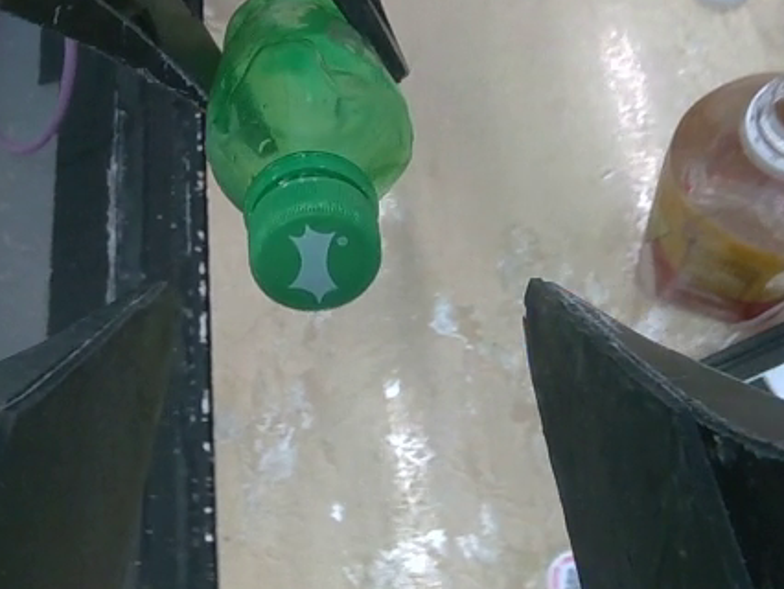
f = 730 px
Q1. From the camera's view, which way should the amber-brown plastic bottle at x=777, y=159 be slid if it is meant to get closer to the green cap at x=311, y=205 sideways: left or right?
A1. left

Q2. Someone behind the camera is looking at the amber-brown plastic bottle at x=777, y=159. Which way should they turn their head to see the green cap at x=311, y=205, left or right?
A2. left

